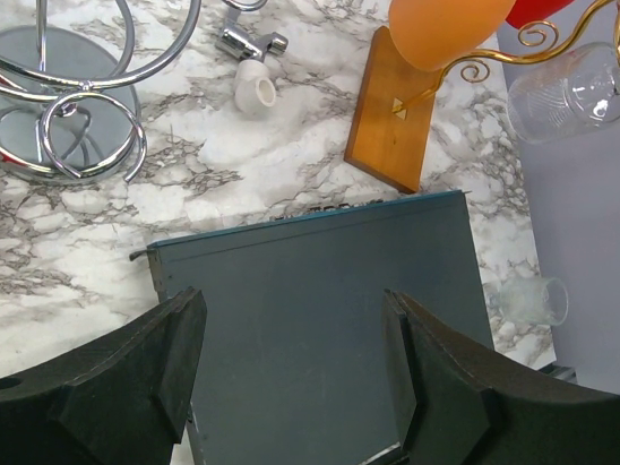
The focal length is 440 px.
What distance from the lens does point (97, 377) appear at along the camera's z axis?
77mm

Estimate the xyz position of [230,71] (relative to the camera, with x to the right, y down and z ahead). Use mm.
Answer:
(-93, -186, 520)

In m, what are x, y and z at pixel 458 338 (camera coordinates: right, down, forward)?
(0.034, 0.024, 0.099)

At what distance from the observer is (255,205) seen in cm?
51.6

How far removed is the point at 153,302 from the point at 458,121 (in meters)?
0.55

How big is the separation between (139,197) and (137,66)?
138 mm

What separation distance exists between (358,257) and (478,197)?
1.028ft

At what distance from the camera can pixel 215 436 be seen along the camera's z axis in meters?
0.41

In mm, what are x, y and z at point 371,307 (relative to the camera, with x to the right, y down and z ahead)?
(74, 90, 531)

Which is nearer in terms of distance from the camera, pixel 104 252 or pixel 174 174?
pixel 104 252

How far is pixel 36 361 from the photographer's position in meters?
0.38

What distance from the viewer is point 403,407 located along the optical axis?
117 millimetres

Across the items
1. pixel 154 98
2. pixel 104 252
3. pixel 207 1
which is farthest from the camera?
pixel 207 1

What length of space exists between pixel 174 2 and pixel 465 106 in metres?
0.48

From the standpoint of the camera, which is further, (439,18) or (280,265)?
(280,265)

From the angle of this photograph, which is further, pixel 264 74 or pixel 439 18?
pixel 264 74

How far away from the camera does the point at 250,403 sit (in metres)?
0.44

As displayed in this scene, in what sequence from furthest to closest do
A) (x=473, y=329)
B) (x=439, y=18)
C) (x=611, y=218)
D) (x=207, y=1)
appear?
(x=611, y=218) → (x=473, y=329) → (x=207, y=1) → (x=439, y=18)

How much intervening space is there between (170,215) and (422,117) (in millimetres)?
395

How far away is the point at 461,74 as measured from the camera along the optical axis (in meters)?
0.74

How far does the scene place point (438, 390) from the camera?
0.278 feet

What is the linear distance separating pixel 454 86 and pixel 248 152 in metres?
0.40

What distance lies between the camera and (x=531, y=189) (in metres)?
0.82
